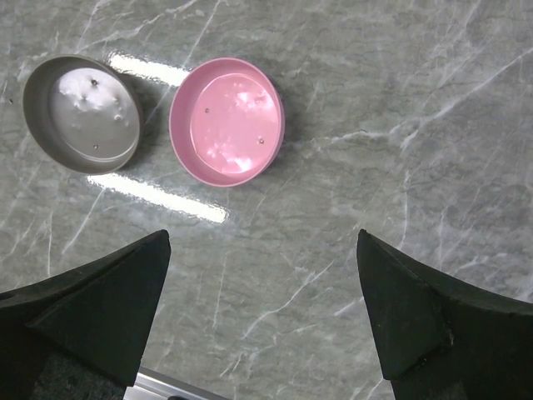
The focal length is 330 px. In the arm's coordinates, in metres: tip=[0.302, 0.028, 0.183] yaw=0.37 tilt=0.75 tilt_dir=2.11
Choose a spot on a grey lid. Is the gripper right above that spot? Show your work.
Grey lid: at (82, 112)
Spot straight below the gripper: (298, 192)
Offset right in the picture ≈ -0.217 m
Offset up in the picture ≈ 0.079 m
Picture right, in the arm's axes = (cos(yaw), sin(yaw)) = (cos(0.37), sin(0.37)) = (0.932, 0.362)
Picture up, in the arm's axes = (-sin(yaw), cos(yaw)) = (-0.362, 0.932)
Move = offset right × picture right + offset up × picture up = -0.217 × (0.932, 0.362) + 0.079 × (-0.362, 0.932) = (-0.231, -0.005) m
New position = tip + move = (0.302, 0.028) + (-0.231, -0.005) = (0.071, 0.023) m
Length of the move = √((-0.231)² + (-0.005)²) = 0.231 m
Lined up (within 0.02 m)? 0.231 ≥ 0.02, so no
